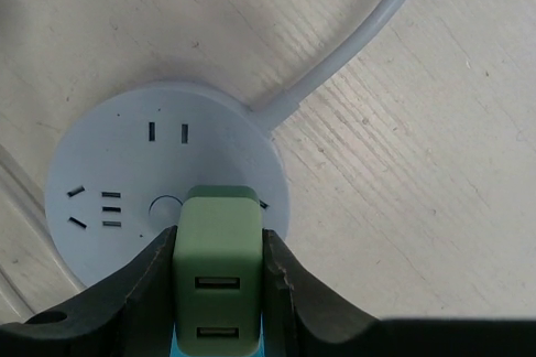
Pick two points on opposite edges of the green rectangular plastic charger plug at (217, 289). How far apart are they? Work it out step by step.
True size ≈ 5.6 cm
Edges: (217, 186), (217, 356)
Apparent size = 356 − 186 = 170 px
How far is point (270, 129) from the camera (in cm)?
19.3
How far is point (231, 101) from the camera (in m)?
0.178
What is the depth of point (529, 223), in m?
0.208
